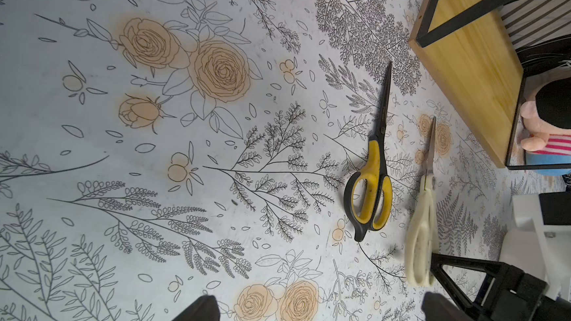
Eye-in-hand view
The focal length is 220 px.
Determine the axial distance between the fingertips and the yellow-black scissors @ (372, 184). 12.8 centimetres
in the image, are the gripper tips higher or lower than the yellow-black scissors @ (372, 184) lower
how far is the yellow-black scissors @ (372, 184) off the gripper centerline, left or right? right by 5.5 centimetres
